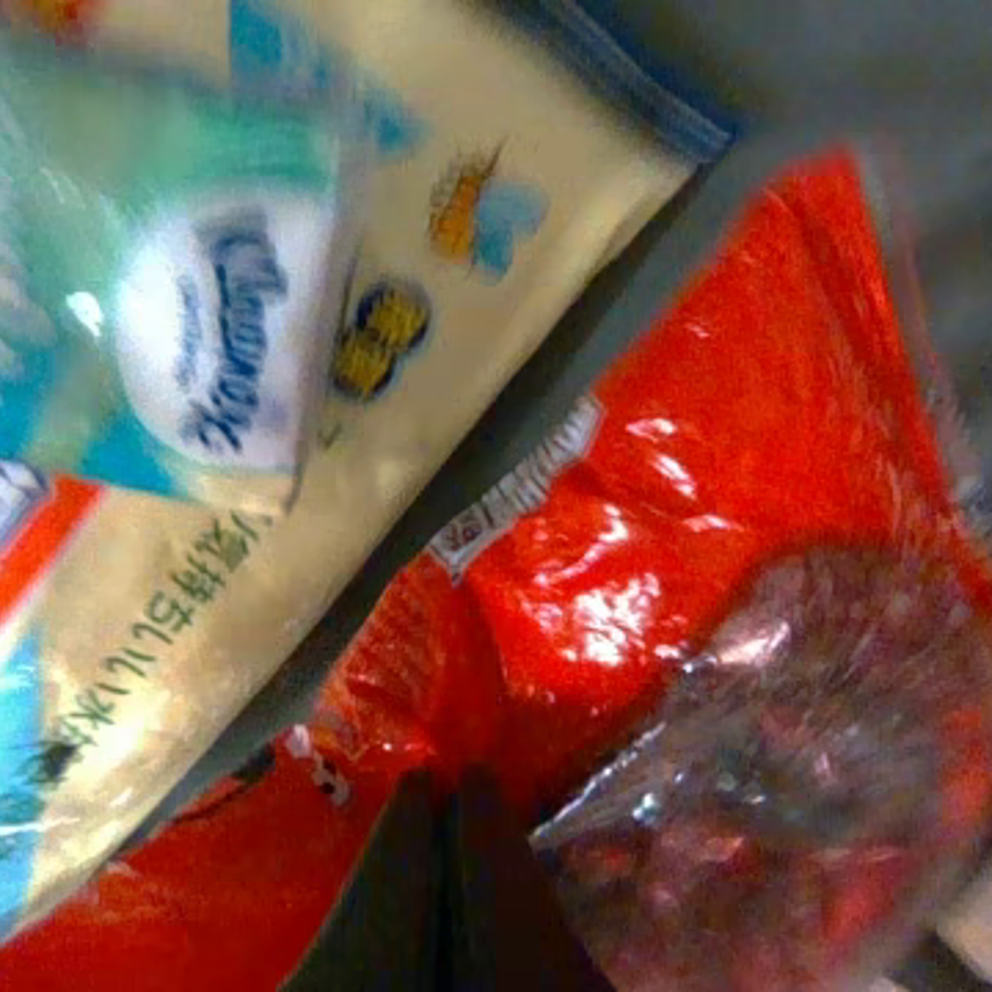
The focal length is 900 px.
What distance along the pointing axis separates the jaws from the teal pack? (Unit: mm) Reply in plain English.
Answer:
To be level with the teal pack, the gripper must still advance 35 mm.
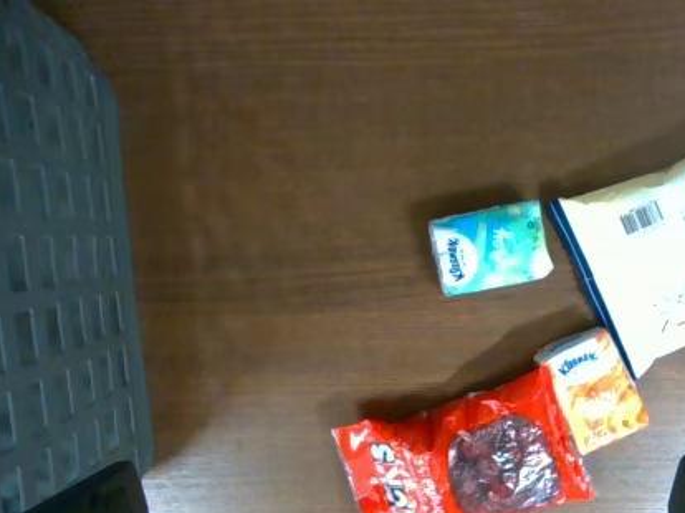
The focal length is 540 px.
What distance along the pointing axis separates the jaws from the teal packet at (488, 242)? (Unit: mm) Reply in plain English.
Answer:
To be level with the teal packet at (488, 242), the gripper must still advance 261 mm.
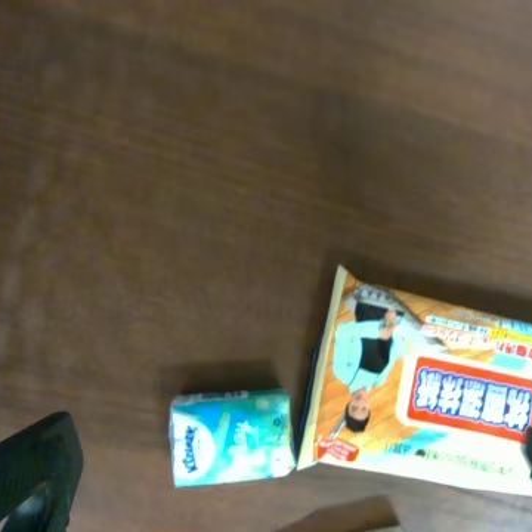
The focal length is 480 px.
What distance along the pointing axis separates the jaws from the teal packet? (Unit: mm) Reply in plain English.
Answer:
To be level with the teal packet, the gripper must still advance 151 mm.
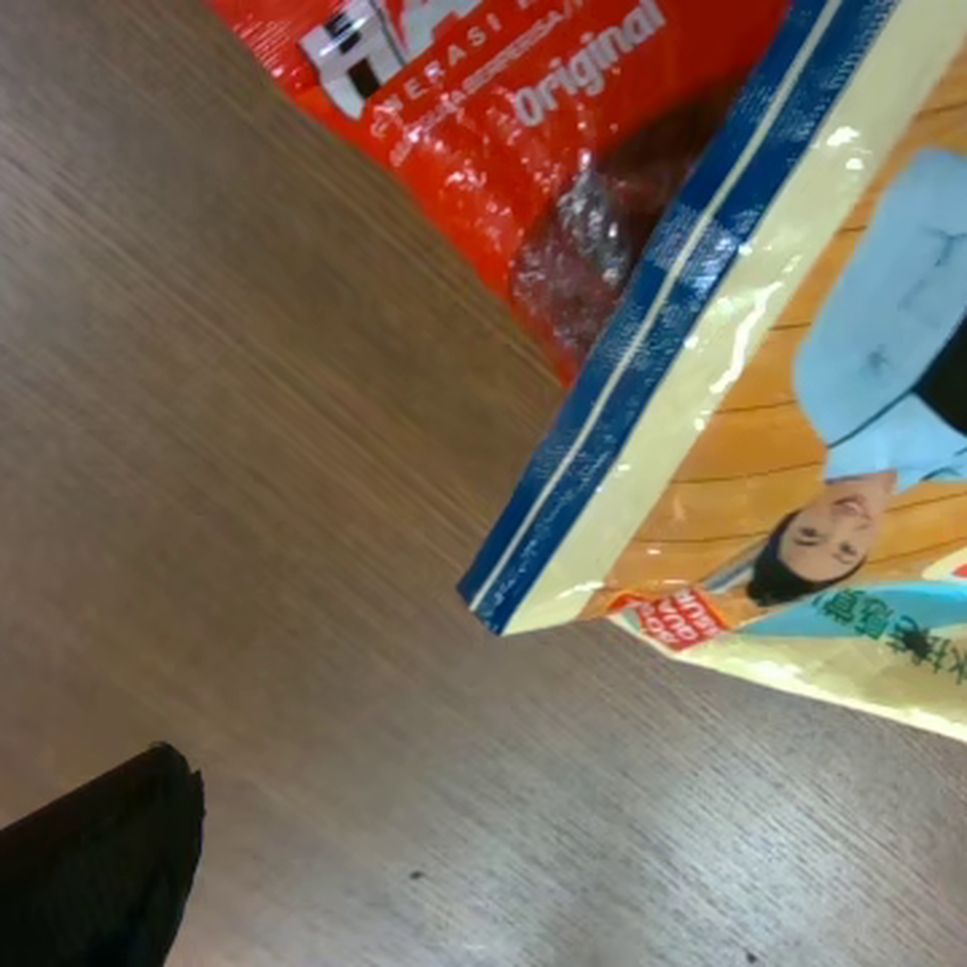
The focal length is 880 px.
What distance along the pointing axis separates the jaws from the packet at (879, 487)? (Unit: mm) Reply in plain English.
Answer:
To be level with the packet at (879, 487), the gripper must still advance 47 mm.
